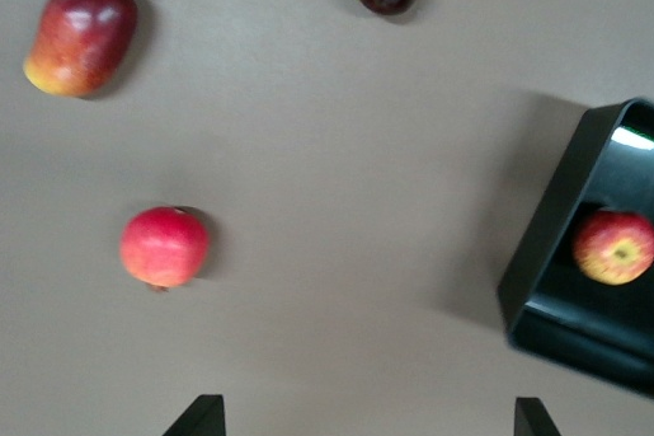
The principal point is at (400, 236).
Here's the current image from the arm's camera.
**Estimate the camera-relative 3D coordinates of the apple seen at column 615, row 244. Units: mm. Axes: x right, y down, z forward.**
(203, 7, 463)

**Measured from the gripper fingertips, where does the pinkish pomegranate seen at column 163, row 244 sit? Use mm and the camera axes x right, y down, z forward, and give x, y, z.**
(-213, -55, 297)

